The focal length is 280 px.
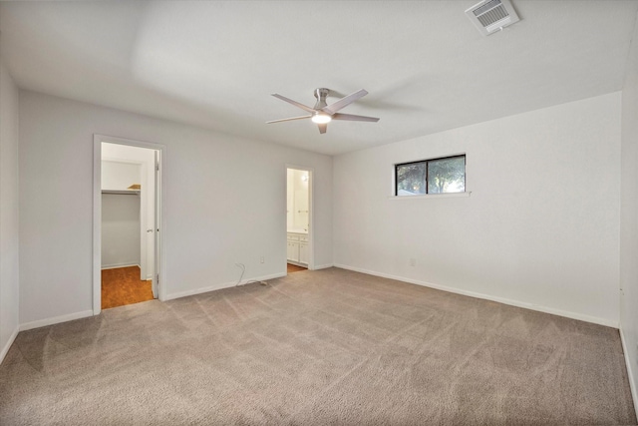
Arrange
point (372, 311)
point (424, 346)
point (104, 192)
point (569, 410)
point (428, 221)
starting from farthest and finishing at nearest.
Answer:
1. point (104, 192)
2. point (428, 221)
3. point (372, 311)
4. point (424, 346)
5. point (569, 410)

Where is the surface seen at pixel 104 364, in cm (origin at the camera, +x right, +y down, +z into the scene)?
(-172, 121, 223)

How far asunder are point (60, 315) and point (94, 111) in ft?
7.70

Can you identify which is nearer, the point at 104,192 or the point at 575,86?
the point at 575,86

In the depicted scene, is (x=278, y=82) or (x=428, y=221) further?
(x=428, y=221)

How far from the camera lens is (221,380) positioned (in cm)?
202

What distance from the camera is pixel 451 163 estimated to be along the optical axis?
4375mm

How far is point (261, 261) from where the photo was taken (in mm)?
4895

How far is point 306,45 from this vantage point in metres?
2.11

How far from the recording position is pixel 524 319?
3.14m

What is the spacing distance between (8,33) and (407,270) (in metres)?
5.19

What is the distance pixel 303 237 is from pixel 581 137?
184 inches

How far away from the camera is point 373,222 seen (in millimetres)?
5340

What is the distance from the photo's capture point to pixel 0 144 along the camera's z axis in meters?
2.26

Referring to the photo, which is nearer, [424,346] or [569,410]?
[569,410]

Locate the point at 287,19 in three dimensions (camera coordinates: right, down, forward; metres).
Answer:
(-0.21, -1.27, 1.83)

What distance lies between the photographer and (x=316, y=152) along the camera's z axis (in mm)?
5727

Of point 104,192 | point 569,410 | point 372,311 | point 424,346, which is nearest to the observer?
point 569,410

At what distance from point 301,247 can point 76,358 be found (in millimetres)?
4244

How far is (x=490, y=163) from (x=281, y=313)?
3425 mm

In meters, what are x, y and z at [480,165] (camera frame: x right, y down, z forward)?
(2.28, -0.67, 3.93)

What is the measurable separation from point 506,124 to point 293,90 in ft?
9.35

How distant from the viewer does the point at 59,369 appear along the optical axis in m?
2.15
